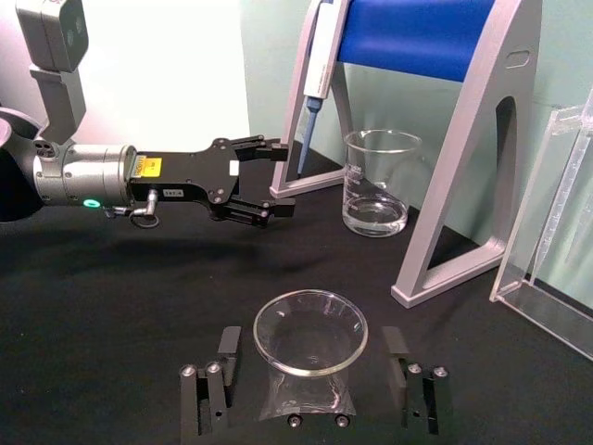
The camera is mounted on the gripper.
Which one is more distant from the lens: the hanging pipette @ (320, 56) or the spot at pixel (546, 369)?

The hanging pipette @ (320, 56), it's more distant.

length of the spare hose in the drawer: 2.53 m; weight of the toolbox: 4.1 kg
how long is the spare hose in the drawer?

the spare hose is 2.53 m long.

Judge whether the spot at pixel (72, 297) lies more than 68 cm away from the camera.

no

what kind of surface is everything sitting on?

a black tabletop

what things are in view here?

a robot arm with a gripper, glass beakers, a pipette, a grey and blue stand, a clear plastic holder

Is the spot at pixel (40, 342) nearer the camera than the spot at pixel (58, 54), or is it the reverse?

The spot at pixel (58, 54), I think.

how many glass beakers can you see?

two

